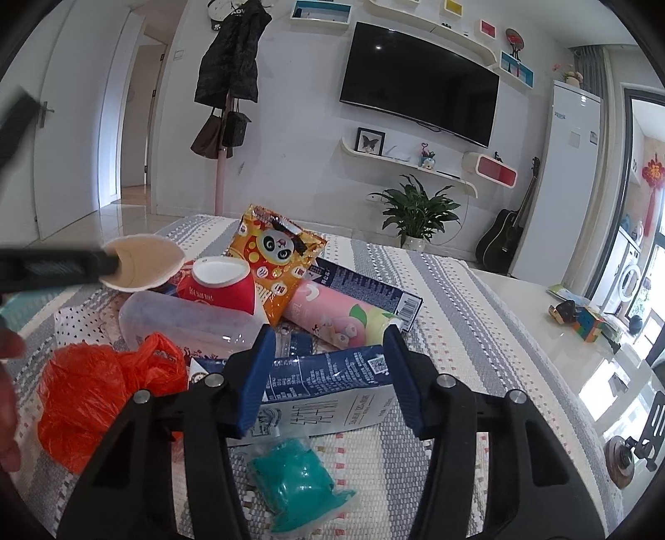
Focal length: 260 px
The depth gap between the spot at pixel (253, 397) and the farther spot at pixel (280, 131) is 139 cm.
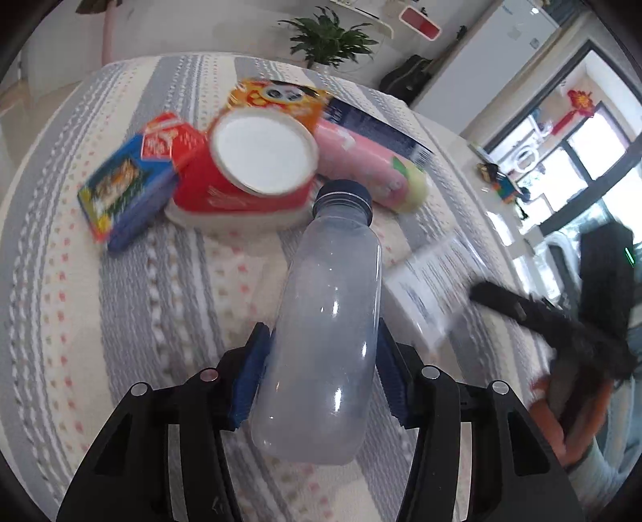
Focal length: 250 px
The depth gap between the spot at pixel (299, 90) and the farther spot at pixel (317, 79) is 16 cm.
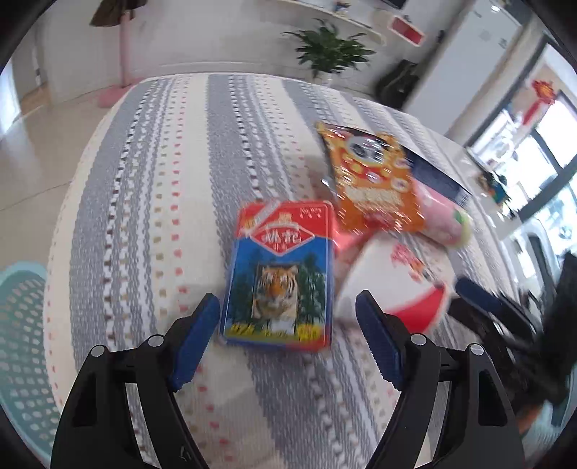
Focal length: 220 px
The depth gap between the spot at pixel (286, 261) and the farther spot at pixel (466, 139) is 148 cm.
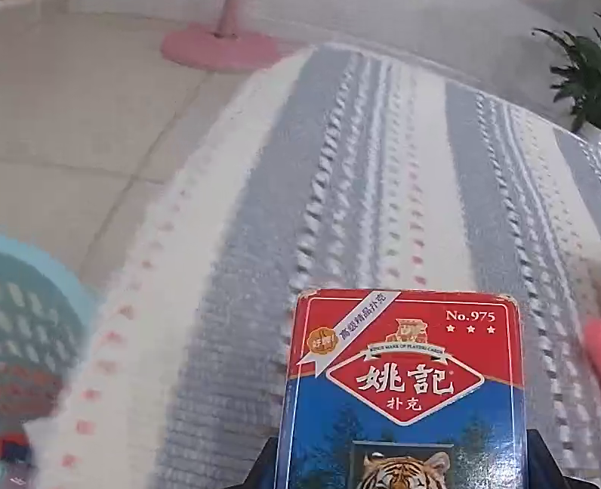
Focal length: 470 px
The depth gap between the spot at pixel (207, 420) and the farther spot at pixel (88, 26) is 127 cm.
